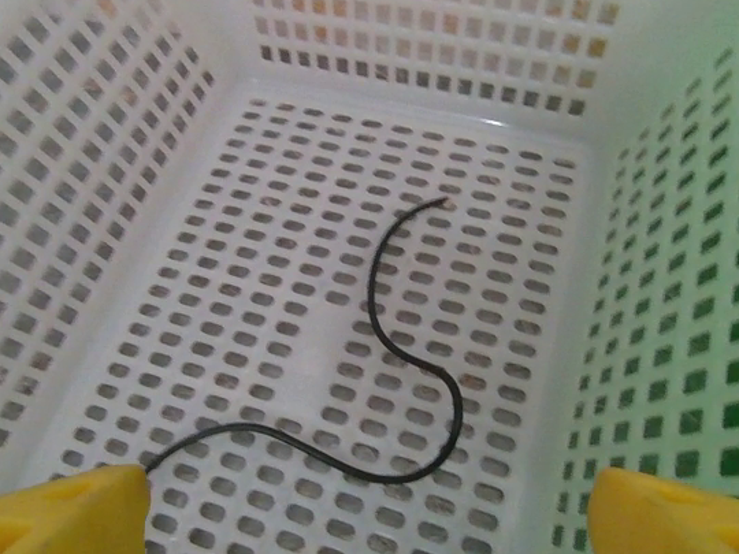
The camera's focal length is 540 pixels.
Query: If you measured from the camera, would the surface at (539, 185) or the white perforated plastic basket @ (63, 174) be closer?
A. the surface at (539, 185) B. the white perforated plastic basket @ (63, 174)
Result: B
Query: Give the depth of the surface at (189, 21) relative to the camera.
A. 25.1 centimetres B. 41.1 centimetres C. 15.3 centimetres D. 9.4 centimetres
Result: A
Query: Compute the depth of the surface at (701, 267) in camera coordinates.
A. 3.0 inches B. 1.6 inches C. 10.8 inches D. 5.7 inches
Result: D
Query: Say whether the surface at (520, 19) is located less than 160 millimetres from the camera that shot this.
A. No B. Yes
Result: A
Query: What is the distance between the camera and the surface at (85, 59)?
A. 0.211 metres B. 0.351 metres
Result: A
